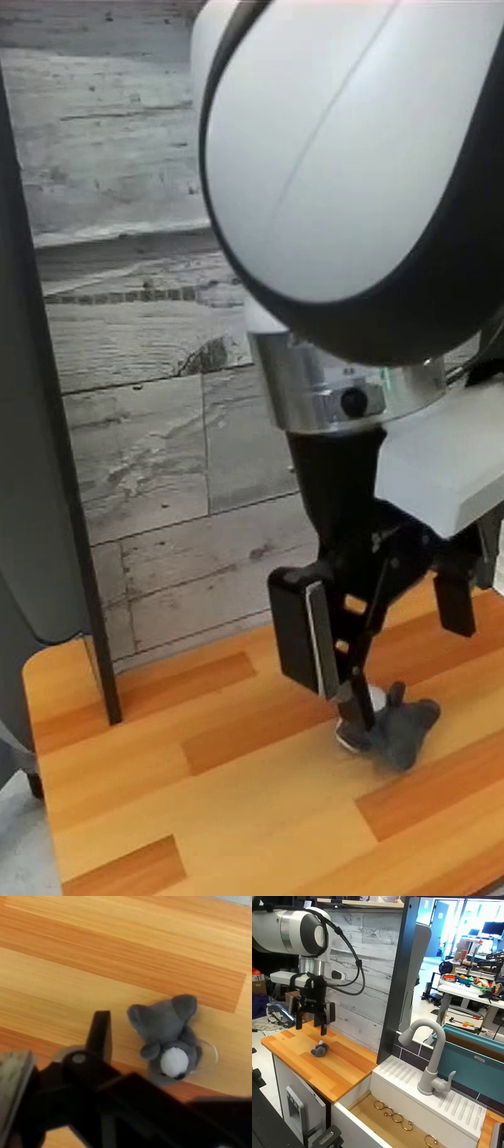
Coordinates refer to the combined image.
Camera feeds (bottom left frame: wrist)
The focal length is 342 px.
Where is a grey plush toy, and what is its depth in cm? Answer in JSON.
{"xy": [161, 1024], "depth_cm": 23.5}
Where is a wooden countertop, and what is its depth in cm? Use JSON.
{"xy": [84, 961], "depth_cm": 25.3}
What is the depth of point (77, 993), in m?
0.255
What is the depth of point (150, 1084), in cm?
9.3
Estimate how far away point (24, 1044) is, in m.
0.263
